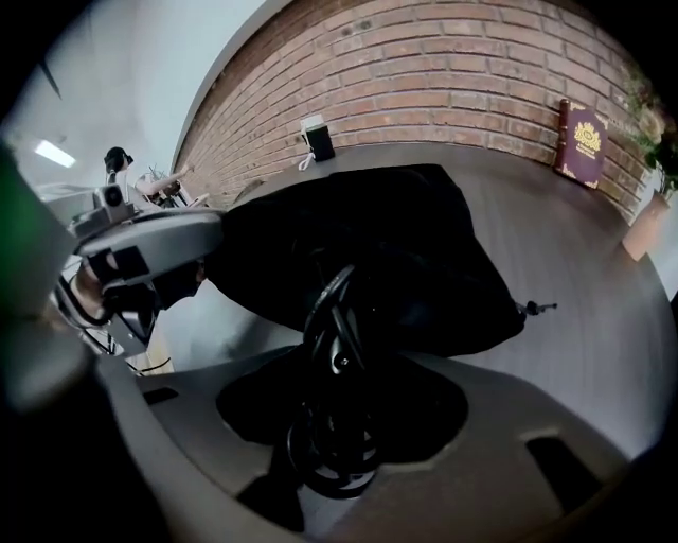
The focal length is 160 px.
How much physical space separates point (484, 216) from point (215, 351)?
36.1 cm

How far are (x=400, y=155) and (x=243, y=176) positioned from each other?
1.368 metres

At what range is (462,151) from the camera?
0.334 metres

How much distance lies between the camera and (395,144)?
473 mm

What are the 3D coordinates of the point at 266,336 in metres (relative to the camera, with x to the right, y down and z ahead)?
(-0.070, 0.068, 0.138)

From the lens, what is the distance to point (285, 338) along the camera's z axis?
0.134 m

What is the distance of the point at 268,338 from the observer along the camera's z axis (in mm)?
137

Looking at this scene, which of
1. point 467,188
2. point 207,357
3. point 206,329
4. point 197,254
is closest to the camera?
point 197,254

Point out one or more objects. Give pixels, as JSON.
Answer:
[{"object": "bag", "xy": [402, 243]}]

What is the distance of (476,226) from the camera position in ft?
0.502

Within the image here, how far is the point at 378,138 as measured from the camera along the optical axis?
1.668 feet

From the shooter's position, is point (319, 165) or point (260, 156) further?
point (260, 156)

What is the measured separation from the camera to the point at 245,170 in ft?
3.550

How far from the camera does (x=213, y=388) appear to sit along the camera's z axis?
0.110 meters

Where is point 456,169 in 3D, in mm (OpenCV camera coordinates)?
(244, -203, 259)

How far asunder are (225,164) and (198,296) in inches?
63.50
